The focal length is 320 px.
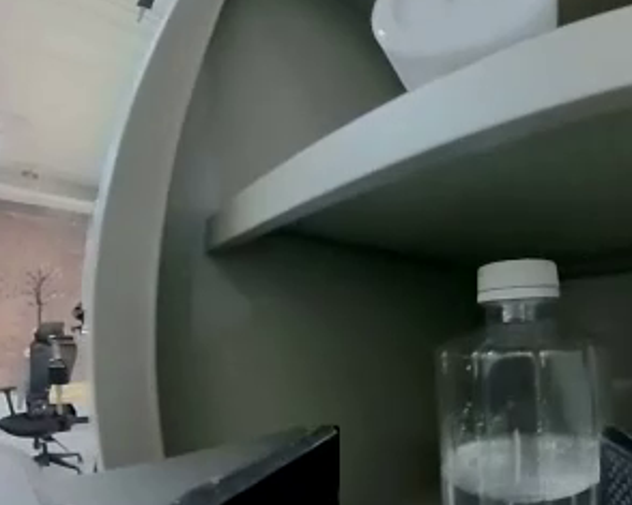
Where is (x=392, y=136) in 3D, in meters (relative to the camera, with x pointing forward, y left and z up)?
(0.084, -0.019, 0.031)

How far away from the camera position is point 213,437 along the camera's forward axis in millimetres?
166

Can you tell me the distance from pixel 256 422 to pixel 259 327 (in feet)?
0.172

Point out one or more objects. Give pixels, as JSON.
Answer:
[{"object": "clear bottle", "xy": [521, 441]}]

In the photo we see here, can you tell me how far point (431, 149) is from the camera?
7.5 cm

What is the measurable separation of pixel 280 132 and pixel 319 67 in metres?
0.069

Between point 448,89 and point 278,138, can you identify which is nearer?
point 448,89

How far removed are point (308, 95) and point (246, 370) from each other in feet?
0.610

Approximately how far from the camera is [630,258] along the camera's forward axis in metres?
0.214

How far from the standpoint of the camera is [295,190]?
120 millimetres

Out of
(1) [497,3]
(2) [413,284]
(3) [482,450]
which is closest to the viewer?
(1) [497,3]

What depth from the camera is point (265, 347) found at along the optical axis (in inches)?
7.60

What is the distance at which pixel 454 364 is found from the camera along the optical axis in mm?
130

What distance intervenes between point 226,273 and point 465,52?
16.1 centimetres

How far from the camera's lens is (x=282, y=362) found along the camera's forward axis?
19.6 cm

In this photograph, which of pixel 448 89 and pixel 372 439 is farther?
pixel 372 439

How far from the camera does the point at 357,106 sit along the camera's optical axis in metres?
0.263

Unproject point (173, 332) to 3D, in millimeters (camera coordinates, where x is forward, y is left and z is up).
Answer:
(168, 72, -37)
